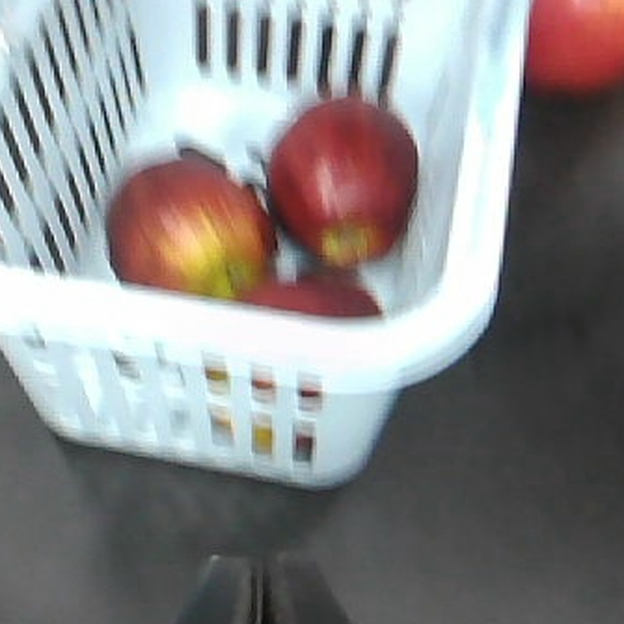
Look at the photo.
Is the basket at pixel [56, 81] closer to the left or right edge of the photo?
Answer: Left
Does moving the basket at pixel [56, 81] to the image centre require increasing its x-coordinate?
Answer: Yes
